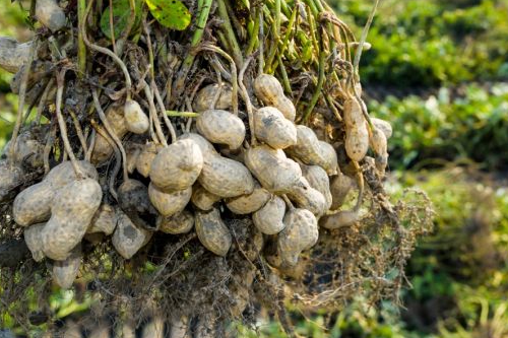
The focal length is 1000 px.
The distance between the lens and the dirt-covered peanut seen at x=47, y=192 is 16.7 inches.
The cluster of peanut pods seen at x=178, y=174 lies at roughly 16.0 inches from the camera.
The vector from the dirt-covered peanut seen at x=47, y=192 to the peanut pod seen at x=70, y=217 has a length of 0.7 inches.
The camera is separated from the peanut pod seen at x=70, y=217 by 16.4 inches.
Pixel x=246, y=237 is at a depth of 18.5 inches.
